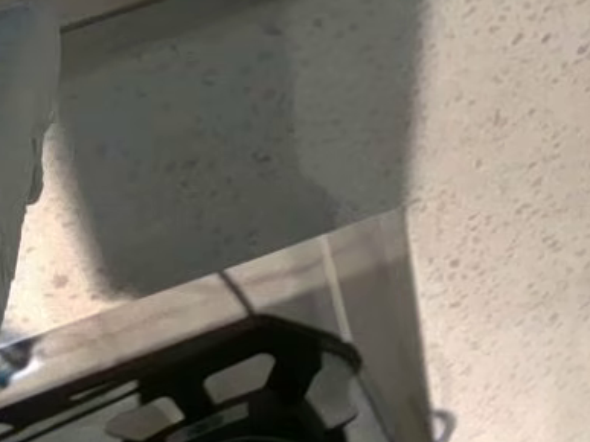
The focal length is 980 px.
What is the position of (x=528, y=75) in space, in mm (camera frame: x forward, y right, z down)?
(297, 71, -45)

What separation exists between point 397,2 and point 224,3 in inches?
1.85

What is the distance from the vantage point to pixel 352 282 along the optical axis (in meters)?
0.347

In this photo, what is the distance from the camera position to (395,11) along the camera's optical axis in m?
0.263

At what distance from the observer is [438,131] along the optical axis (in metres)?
0.303

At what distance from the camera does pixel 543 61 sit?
29.4cm

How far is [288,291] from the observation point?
0.343 metres

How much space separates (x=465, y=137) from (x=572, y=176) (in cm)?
5.4

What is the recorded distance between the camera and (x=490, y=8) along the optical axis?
10.71 inches

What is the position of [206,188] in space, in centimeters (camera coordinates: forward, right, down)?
(29.1, -2.6, -1.0)

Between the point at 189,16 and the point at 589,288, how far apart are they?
0.222m

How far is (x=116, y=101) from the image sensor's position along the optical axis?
256 mm

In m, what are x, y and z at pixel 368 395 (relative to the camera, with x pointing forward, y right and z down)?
(0.406, 0.029, 0.069)

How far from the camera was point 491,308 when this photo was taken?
0.387 meters

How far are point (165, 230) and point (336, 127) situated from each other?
0.061m

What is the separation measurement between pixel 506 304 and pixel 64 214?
0.185 meters

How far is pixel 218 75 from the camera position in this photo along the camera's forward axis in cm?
26.0
